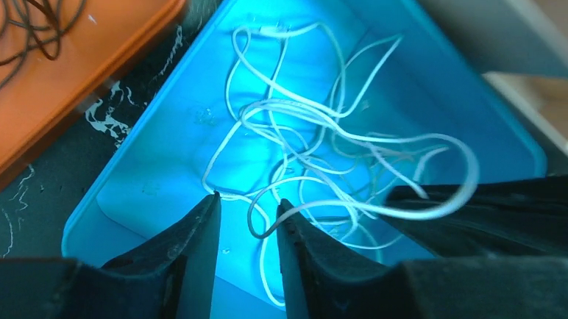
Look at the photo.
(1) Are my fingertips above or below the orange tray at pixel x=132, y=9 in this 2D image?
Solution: In the 2D image, the fingertips are below the orange tray at pixel x=132, y=9.
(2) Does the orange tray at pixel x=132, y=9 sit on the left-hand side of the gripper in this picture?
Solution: yes
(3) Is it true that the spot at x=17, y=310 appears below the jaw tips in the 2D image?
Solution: Yes.
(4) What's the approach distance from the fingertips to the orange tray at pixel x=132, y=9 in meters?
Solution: Something like 0.078 m.
